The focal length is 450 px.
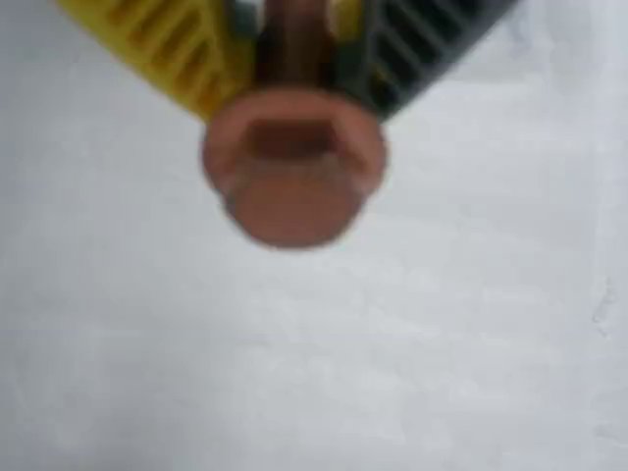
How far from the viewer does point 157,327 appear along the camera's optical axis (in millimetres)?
252

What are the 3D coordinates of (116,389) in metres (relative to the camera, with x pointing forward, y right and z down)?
(0.261, -0.109, 0.093)

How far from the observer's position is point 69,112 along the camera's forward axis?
235 mm

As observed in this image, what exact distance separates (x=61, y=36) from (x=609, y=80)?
273 mm

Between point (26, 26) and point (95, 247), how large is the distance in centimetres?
11.9

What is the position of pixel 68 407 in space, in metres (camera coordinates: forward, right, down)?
(0.265, -0.139, 0.105)

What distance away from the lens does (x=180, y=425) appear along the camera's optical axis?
0.860ft

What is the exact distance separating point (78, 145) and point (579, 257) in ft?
0.88

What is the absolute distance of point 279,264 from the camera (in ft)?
0.79

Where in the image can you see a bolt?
(292, 168)

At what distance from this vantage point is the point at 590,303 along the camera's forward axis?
0.765ft

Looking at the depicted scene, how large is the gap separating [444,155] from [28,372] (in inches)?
10.44

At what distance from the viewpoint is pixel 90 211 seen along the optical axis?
0.24m

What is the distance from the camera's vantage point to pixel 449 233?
23.2 centimetres

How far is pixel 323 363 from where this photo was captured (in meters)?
0.25
